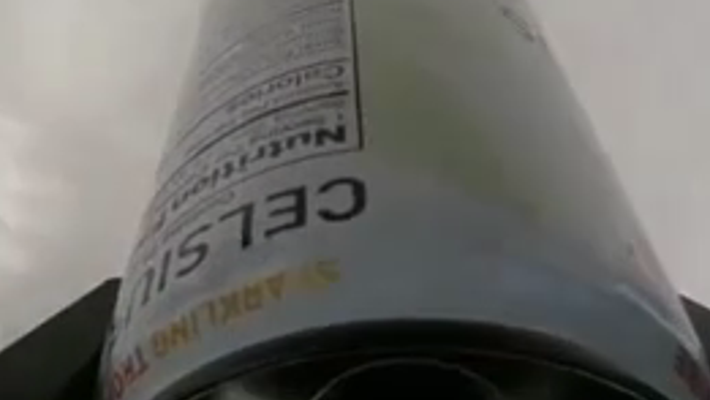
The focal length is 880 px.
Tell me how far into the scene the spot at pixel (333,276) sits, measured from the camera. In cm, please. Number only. 7.2
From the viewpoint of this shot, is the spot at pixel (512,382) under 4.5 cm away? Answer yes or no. no
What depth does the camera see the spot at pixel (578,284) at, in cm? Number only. 7.7
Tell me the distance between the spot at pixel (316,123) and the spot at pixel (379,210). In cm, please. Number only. 1.7
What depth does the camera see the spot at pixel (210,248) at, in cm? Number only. 8.1
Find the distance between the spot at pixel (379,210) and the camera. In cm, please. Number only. 7.8
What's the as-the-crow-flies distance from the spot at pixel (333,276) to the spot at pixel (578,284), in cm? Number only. 2.1
